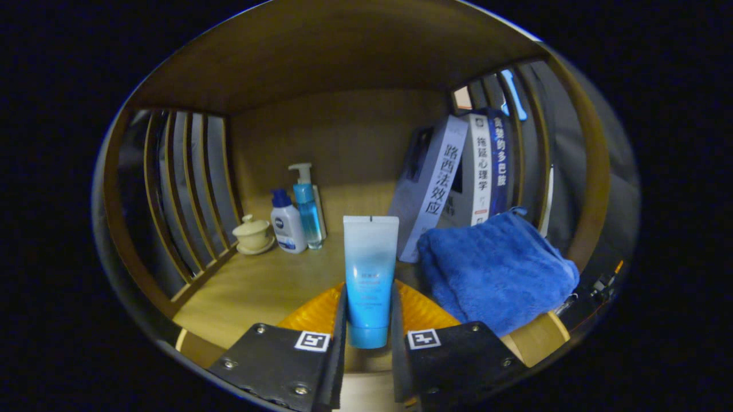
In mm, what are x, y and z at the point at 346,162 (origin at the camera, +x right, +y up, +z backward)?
(-51, 124, -379)

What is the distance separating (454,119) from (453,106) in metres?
0.196

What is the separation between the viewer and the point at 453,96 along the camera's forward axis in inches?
12.61

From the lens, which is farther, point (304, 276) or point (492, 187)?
point (304, 276)

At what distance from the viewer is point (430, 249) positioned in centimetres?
21.9

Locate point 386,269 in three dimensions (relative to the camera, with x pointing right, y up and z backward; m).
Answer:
(0.011, -0.044, -0.122)

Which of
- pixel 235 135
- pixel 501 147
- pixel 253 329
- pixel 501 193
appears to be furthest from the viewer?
pixel 235 135

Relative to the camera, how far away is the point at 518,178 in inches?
8.32

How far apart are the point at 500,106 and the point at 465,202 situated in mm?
202

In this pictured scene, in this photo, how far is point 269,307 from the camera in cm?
19.1

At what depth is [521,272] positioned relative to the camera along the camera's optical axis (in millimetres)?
133

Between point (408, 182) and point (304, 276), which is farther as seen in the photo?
point (408, 182)

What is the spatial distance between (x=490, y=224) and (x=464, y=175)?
9.4 centimetres

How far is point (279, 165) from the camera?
1.195 feet

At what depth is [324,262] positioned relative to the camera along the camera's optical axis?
306 millimetres

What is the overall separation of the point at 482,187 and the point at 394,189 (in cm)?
20.1

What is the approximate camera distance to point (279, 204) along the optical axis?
11.93 inches

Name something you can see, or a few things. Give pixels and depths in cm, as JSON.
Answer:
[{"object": "small lidded cream cup", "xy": [252, 233], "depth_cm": 30.5}, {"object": "blue cap", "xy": [281, 198], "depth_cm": 30.3}, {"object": "folded blue towel", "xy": [495, 272], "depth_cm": 14.5}, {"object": "wooden countertop", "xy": [257, 286], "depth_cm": 23.2}, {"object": "blue-and-white tube", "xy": [369, 274], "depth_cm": 12.1}, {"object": "blue pump bottle", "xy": [307, 206], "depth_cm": 32.5}]
